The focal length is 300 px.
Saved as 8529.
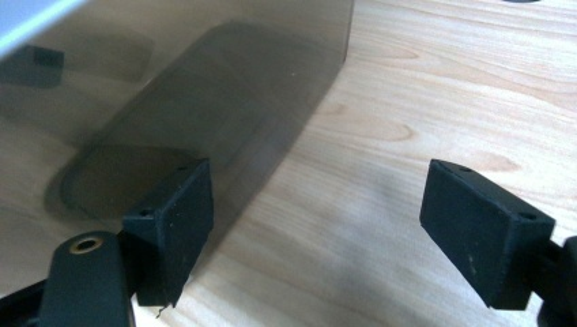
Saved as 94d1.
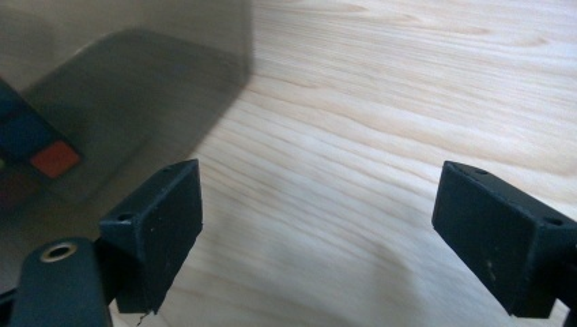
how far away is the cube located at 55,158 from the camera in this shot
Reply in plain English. Judging by eye, the cube located at 55,158 is 149 mm from the camera.
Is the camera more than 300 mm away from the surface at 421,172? No.
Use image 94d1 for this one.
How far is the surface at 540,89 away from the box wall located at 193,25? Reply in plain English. The straight-line distance between the surface at 540,89 and the box wall located at 193,25 is 225 mm.
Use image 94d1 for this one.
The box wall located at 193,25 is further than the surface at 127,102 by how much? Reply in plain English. The box wall located at 193,25 is more remote from the camera than the surface at 127,102 by 45 mm.
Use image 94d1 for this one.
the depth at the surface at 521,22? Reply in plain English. The distance between the camera and the surface at 521,22 comes out to 201 mm.
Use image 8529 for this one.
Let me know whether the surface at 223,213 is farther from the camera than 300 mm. No.
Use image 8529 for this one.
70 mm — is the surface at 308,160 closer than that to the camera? No.
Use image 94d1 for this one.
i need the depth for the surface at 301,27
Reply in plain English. Relative to the camera, the surface at 301,27 sits at a depth of 208 mm.
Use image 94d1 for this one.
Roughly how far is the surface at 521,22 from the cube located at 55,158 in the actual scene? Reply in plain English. The distance separating the surface at 521,22 and the cube located at 55,158 is roughly 298 mm.
